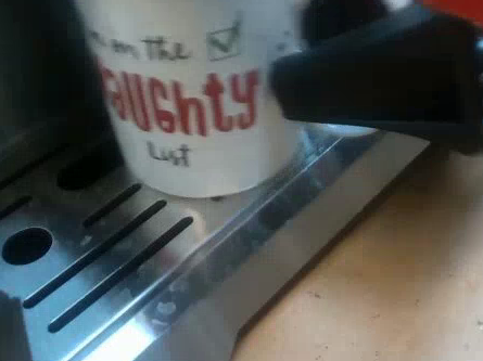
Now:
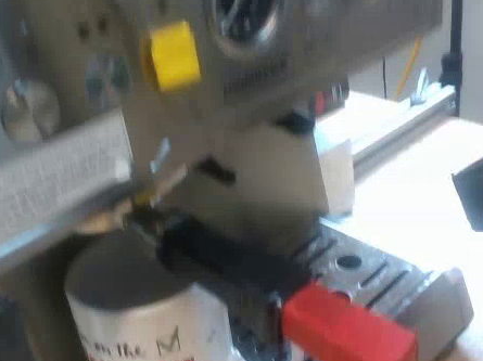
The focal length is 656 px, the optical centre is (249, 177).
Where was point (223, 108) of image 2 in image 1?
out of view
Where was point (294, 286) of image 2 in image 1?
out of view
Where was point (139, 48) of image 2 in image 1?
out of view
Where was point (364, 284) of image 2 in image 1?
hidden
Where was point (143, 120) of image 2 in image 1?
out of view
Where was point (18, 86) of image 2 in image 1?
out of view
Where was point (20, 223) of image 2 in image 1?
out of view
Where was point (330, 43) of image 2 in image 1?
out of view
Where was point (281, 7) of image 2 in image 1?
out of view
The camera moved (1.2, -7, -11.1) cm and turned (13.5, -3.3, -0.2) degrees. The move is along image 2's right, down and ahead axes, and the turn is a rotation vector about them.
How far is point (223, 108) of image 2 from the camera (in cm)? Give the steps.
In image 1: out of view, so can't triangulate
Estimated depth ≈ 28.3 cm
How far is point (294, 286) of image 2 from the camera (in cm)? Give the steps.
In image 1: out of view, so can't triangulate
Estimated depth ≈ 25.0 cm
